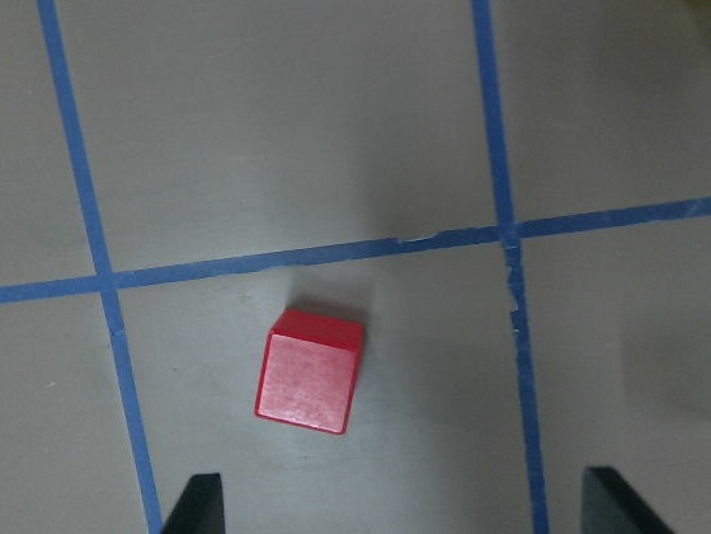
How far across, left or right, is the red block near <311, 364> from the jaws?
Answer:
3.3 cm left
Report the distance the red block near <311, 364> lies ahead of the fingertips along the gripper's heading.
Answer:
13.0 cm
